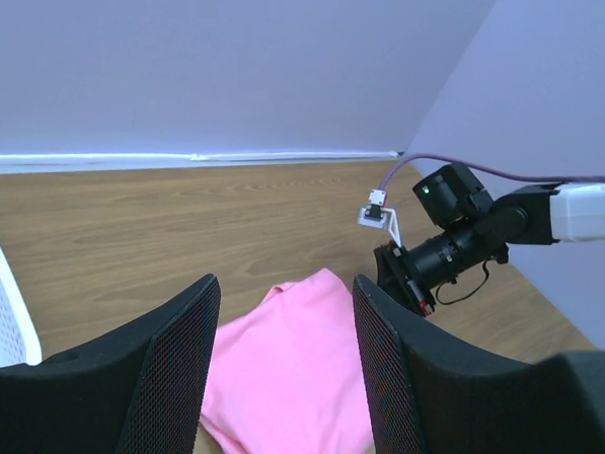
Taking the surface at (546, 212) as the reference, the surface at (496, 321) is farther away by 0.241 m.
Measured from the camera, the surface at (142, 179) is 0.610 m away.
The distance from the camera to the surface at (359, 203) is 0.772 m.
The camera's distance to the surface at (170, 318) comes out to 0.098 m.
